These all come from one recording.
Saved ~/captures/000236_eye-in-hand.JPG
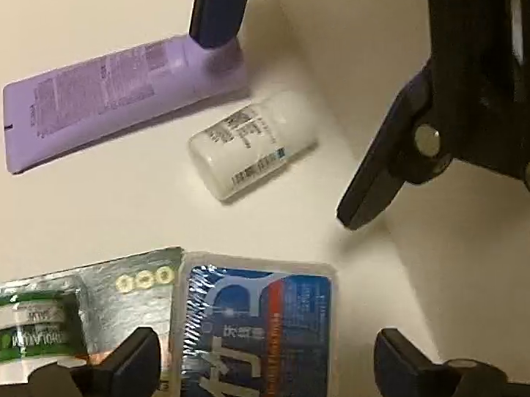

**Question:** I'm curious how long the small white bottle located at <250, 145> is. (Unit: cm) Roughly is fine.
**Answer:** Approximately 5 cm.

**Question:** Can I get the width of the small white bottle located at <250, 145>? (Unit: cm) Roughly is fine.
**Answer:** Maybe 3 cm.

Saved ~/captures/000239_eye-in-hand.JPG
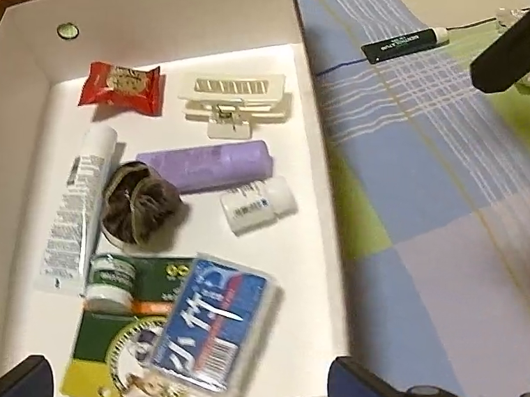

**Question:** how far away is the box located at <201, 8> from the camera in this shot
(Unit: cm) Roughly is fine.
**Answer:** The camera is 41 cm from the box located at <201, 8>.

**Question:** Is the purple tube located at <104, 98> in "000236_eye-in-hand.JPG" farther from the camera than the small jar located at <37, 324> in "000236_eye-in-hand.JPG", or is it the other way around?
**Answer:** I think the purple tube.

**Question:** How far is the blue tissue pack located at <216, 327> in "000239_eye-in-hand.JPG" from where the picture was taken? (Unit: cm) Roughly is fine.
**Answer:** 31 cm from the camera.

